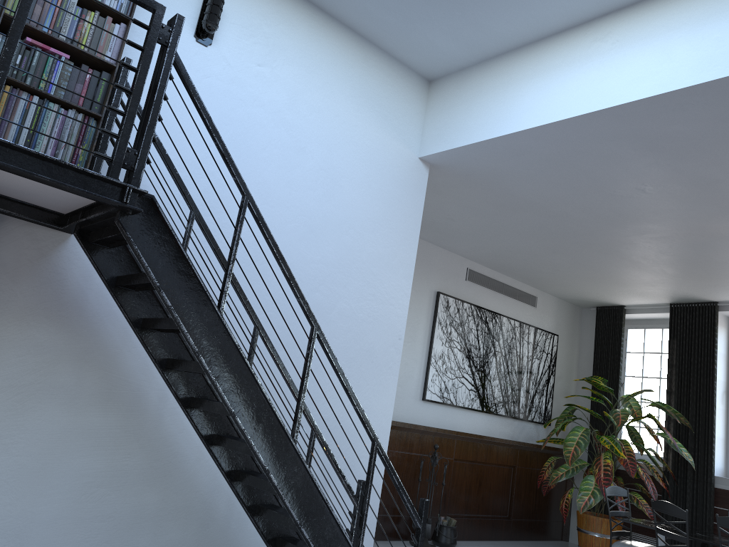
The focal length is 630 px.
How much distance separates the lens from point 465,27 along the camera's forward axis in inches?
178

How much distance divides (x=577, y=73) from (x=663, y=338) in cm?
594

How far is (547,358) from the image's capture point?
884 centimetres

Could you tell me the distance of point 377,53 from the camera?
4.93m

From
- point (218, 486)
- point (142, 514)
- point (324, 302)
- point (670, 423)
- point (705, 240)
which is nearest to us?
point (142, 514)

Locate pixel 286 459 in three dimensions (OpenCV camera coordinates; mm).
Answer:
(-382, 1036, 3092)

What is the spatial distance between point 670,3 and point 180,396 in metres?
3.63

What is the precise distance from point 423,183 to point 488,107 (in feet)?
2.69

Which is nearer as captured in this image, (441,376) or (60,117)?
(60,117)

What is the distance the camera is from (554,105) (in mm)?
4226

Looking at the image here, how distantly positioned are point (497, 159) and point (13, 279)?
3404 mm

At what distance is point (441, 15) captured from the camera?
4.42 m

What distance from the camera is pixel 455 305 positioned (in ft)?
25.1

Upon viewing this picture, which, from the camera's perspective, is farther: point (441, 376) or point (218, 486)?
point (441, 376)

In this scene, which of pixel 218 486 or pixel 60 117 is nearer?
pixel 60 117

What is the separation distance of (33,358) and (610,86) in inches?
143

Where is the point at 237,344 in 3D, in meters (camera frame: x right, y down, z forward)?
(-0.59, 0.45, 2.95)

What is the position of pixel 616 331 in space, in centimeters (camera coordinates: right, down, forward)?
(358, 118, 895)

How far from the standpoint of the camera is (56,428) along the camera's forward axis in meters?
3.21

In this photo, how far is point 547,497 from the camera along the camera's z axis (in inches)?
338

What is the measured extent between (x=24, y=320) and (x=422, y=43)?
3306 mm

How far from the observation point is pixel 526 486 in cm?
829

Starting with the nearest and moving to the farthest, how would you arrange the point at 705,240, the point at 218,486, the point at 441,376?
1. the point at 218,486
2. the point at 705,240
3. the point at 441,376
